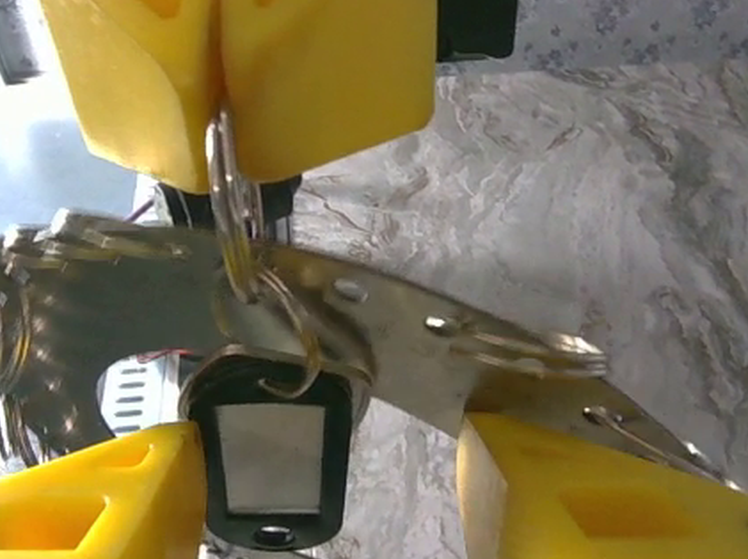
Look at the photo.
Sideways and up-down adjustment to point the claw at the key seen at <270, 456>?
left: 0.8 cm, then down: 0.2 cm
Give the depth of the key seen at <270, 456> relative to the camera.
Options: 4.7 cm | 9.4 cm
9.4 cm
